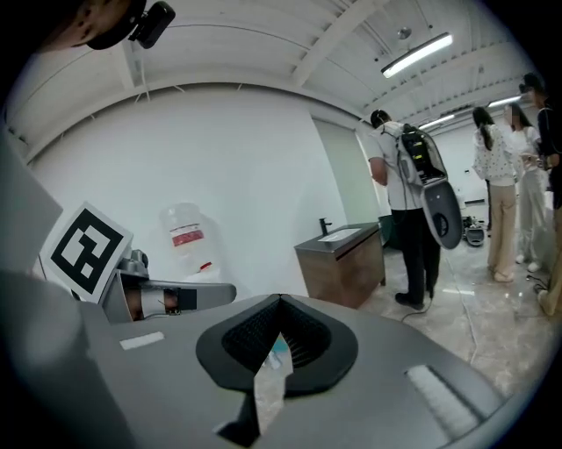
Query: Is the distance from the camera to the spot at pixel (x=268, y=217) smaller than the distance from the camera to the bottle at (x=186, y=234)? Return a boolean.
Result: False
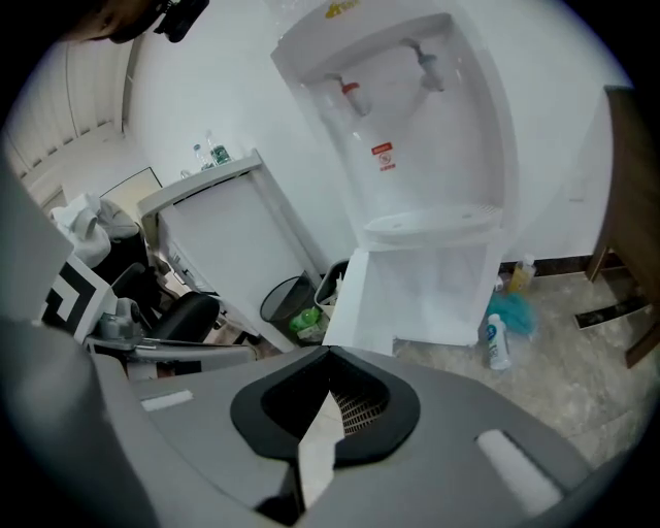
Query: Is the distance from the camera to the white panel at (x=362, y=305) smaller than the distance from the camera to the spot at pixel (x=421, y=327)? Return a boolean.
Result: True
